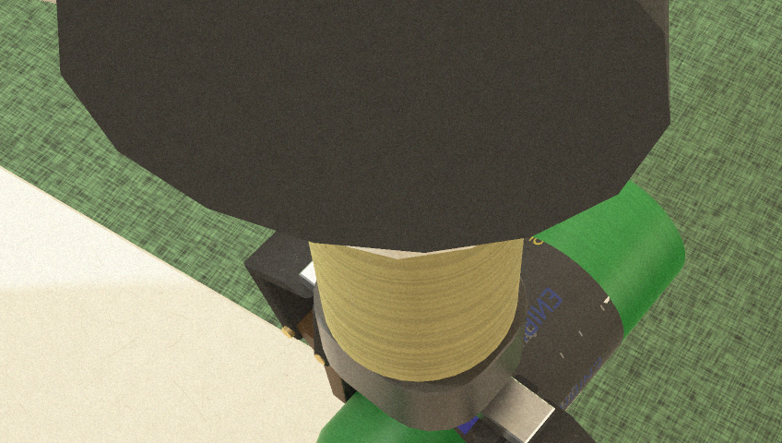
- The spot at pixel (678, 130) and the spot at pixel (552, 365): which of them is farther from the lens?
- The spot at pixel (678, 130).
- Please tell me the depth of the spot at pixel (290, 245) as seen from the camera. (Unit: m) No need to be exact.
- 0.37 metres.
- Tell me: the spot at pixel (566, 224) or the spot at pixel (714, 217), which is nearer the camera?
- The spot at pixel (566, 224).
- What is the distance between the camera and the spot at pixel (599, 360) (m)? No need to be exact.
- 0.42 metres.
